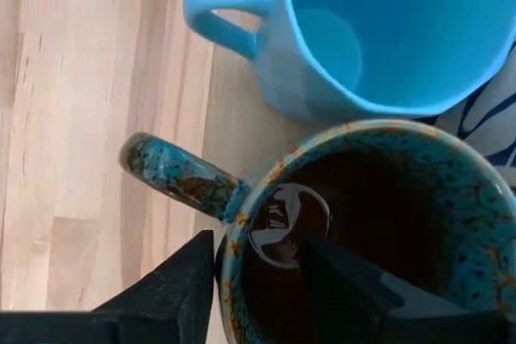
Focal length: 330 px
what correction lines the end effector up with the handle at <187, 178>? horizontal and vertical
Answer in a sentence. The lateral and vertical move bringing the gripper in line with the handle at <187, 178> is 0.9 inches to the left and 0.9 inches up.
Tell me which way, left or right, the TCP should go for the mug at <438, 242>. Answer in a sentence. Compared with the jaws, the mug at <438, 242> is off to the right.
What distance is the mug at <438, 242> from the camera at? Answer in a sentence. From the lens, the mug at <438, 242> is about 5.1 inches away.
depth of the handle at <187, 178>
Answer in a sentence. The distance from the camera to the handle at <187, 178> comes out to 4.0 inches.
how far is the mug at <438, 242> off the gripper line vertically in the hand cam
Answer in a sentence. In the tool frame, the mug at <438, 242>'s up/down displacement from the approach line is 0.5 inches down.
